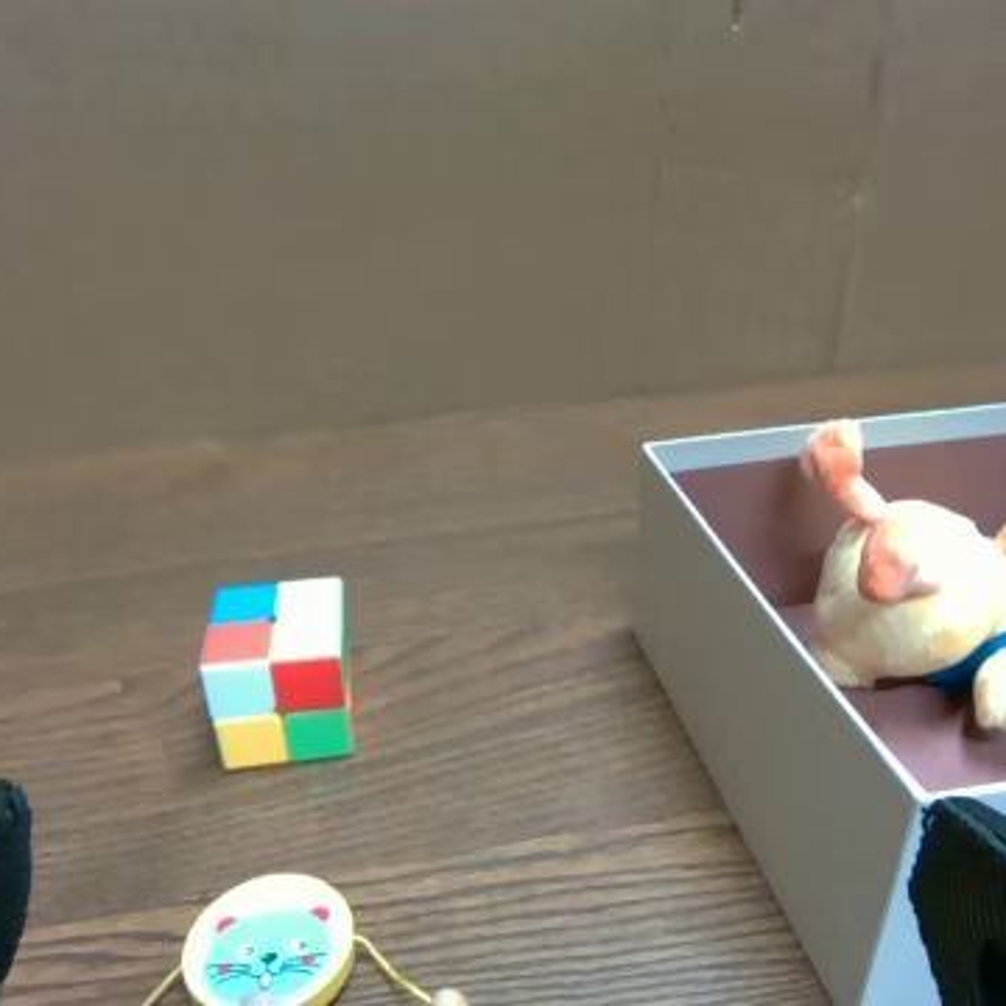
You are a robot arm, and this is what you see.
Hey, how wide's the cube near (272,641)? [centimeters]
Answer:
5.0
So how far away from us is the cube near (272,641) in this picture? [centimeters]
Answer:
32.3
